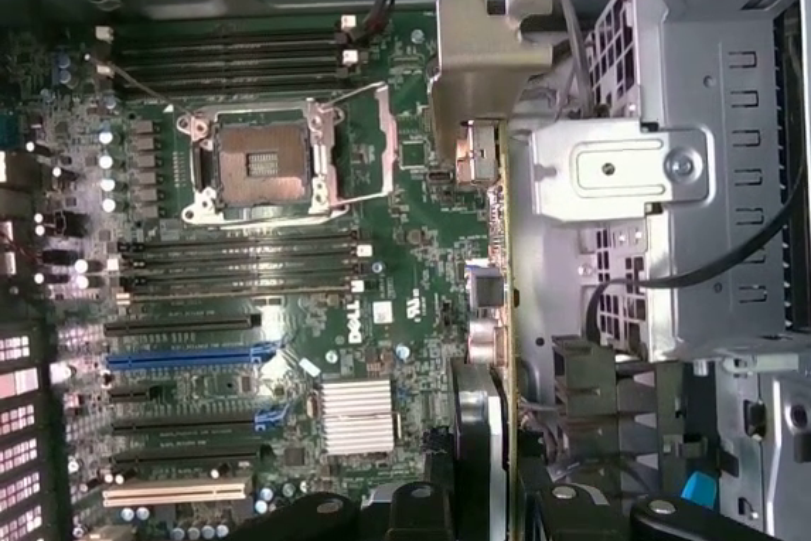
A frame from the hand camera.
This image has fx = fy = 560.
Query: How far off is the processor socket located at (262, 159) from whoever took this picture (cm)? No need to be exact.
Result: 34 cm
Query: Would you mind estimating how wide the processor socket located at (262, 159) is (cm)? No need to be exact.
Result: 5 cm
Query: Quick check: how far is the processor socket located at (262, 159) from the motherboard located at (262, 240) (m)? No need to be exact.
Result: 0.05 m
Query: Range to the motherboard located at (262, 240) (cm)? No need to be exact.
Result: 34 cm
